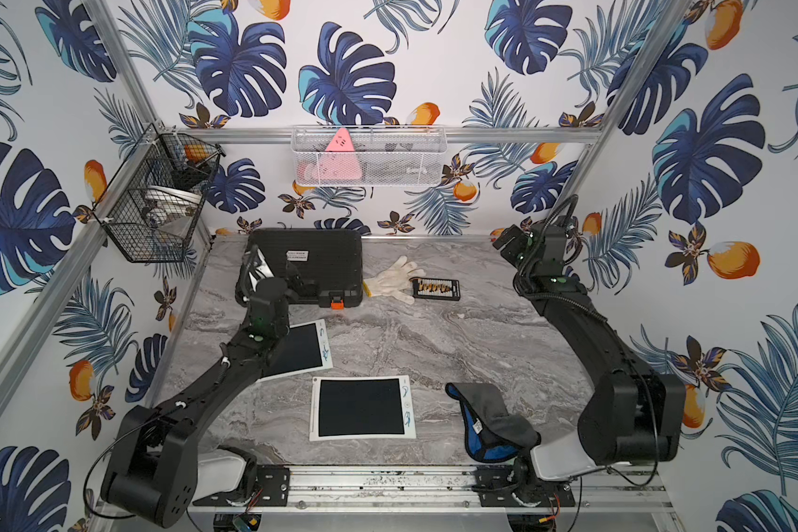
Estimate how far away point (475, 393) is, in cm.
87.6
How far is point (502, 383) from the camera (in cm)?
91.6
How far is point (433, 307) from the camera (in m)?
1.063
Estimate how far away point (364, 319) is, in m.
1.037
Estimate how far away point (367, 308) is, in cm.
106.3
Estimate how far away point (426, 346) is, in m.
0.978
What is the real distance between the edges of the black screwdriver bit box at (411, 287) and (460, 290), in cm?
15.2
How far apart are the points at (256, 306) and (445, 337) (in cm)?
58.1
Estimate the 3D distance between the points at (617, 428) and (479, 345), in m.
0.539
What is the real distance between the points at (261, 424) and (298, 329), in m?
0.271
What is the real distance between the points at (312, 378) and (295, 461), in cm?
19.6
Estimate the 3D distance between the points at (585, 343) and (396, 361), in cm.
50.8
